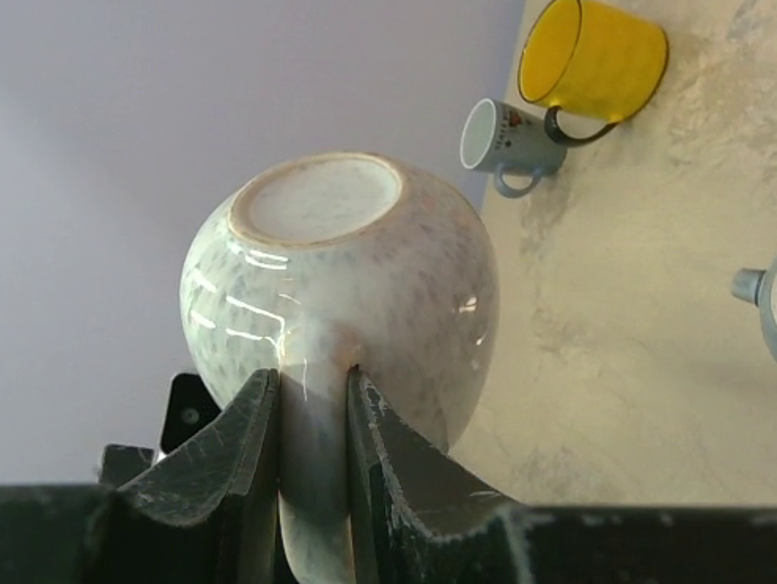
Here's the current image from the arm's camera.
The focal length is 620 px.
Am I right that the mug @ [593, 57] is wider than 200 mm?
Nope
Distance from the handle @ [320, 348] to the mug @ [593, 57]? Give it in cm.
About 44.5 cm
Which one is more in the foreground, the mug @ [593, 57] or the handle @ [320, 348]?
The handle
